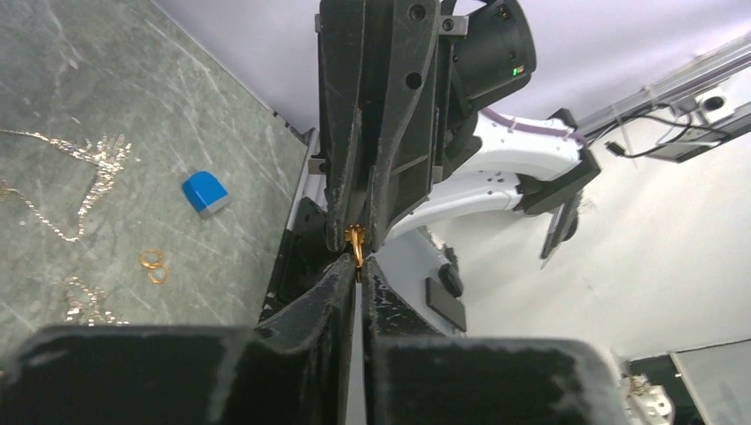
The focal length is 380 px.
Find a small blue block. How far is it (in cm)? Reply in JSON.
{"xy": [207, 195], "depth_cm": 46.7}
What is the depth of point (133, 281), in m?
0.377
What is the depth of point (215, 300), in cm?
44.1
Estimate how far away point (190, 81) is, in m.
0.554
